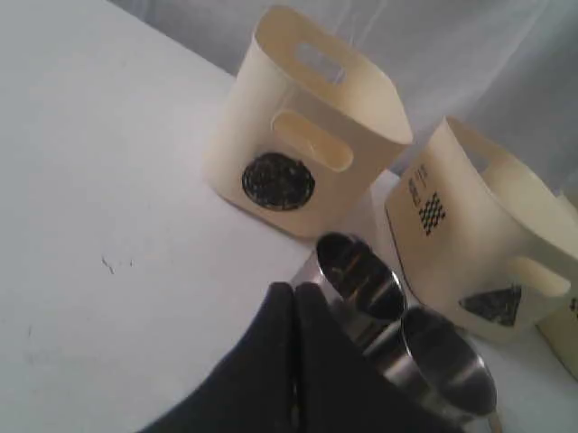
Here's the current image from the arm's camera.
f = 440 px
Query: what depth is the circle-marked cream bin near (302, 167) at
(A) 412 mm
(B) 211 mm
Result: A
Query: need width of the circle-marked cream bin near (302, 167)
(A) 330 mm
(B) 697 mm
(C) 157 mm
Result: C
